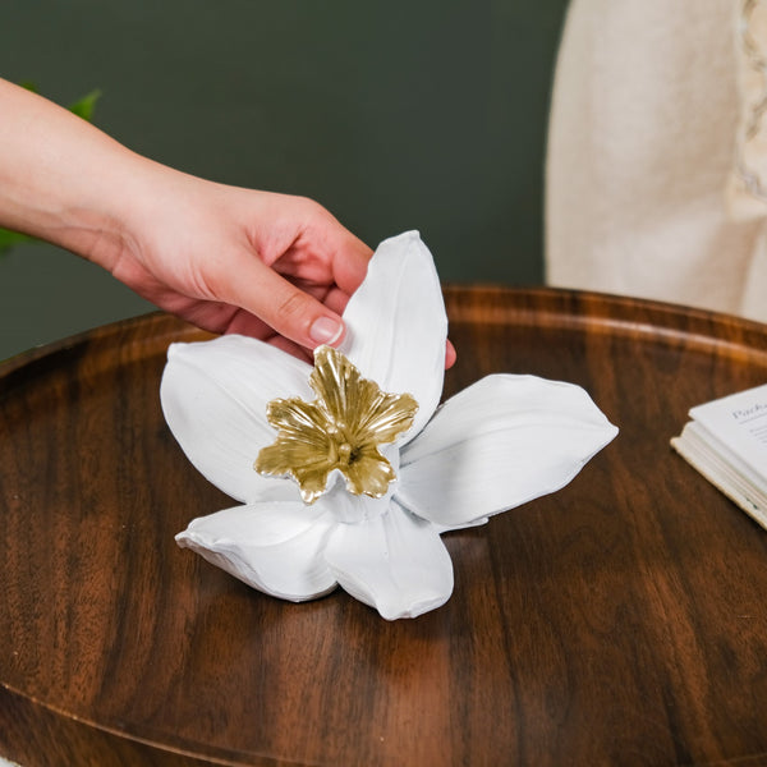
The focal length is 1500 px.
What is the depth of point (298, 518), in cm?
70.0
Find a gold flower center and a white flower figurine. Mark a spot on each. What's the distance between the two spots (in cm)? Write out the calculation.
Gold flower center: pixel (336, 431), depth ≈ 67.9 cm
White flower figurine: pixel (364, 448), depth ≈ 67.4 cm
Offset across the image ≈ 1.5 cm
Depth offset = 67.9 - 67.4 = 0.5 cm
Total distance = sqrt(offset across the image^2 + depth offset^2) = sqrt(1.5^2 + 0.5^2) = 1.6 cm
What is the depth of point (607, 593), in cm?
70.5
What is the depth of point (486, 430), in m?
0.714
